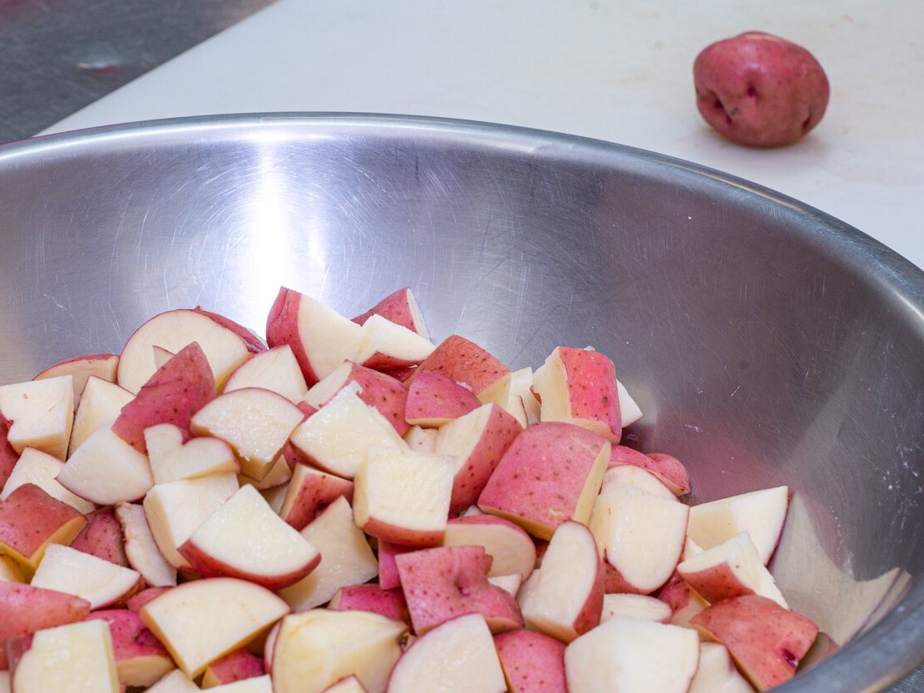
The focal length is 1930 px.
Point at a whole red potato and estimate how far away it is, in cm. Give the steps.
Pixel: (760, 89)
Edge pixels: (694, 74), (828, 104)
Size in the image = sqrt((828 - 694)^2 + (104 - 74)^2) = 137 px
True size: about 6.6 cm
Distance from the camera = focal length * true size / size in the image = 1930 * 6.6 / 137 = 93.0 cm
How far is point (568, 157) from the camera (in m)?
0.756
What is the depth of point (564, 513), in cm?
66.7
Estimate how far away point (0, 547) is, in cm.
65.0
